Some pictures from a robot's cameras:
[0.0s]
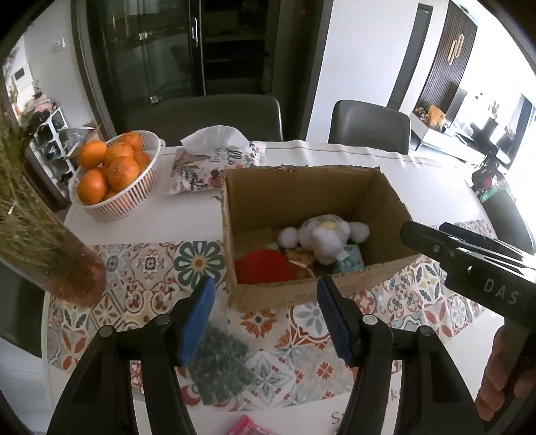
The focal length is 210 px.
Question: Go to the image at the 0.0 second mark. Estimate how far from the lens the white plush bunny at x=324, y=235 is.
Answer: 27.9 centimeters

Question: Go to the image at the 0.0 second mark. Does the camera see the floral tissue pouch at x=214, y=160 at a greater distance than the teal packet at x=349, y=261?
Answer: yes

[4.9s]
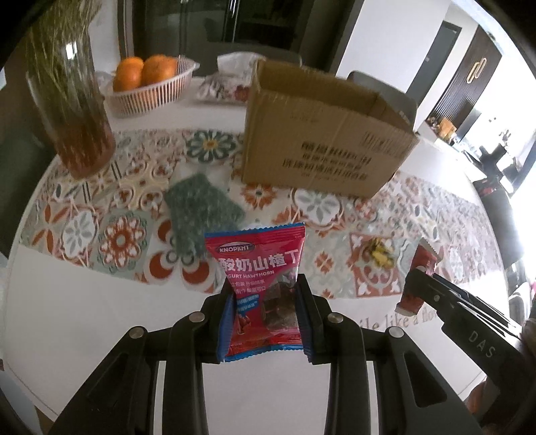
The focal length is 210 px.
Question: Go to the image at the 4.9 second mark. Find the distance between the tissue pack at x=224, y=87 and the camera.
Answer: 37.7 centimeters

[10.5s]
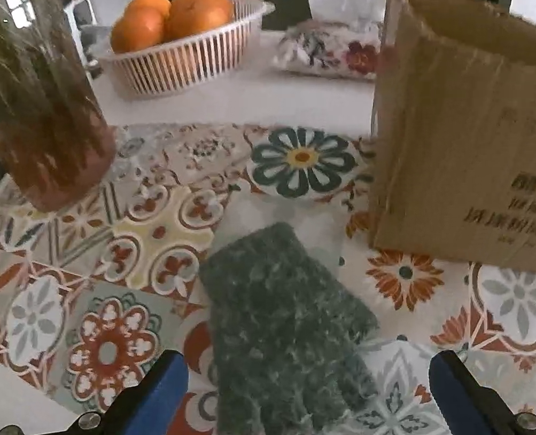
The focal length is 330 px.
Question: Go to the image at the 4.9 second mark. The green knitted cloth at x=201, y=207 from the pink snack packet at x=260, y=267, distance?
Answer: 16.0 centimeters

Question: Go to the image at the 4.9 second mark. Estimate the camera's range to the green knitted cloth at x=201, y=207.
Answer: 24.2 centimeters

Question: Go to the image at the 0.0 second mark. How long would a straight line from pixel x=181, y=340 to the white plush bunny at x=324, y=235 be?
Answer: 24.2 centimeters

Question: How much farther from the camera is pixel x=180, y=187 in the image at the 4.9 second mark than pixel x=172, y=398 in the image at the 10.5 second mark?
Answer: 16.2 centimeters

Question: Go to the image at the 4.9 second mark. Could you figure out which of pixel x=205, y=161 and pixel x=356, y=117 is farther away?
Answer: pixel x=205, y=161

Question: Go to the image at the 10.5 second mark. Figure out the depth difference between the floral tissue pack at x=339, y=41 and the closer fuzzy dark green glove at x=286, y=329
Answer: 18.7 centimeters

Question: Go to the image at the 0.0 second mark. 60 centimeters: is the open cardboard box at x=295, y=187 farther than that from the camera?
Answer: no

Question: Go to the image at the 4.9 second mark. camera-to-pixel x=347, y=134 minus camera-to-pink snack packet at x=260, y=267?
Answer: 10.6 centimeters

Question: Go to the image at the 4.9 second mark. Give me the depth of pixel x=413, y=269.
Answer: 14.3 centimeters

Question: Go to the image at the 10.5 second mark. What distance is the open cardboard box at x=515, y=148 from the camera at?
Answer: 12.0 centimeters

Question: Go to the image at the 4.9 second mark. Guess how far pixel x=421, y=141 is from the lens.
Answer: 57.3 centimeters

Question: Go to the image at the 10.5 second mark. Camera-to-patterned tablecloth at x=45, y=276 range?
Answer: 23.9 centimeters

